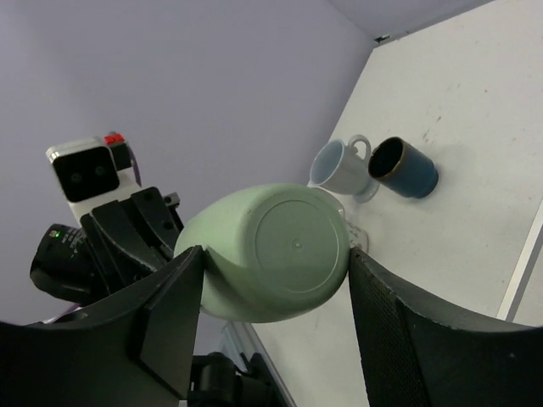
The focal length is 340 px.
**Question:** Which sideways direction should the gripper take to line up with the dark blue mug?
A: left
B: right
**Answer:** B

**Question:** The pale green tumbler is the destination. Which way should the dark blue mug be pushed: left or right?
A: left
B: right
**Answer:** A

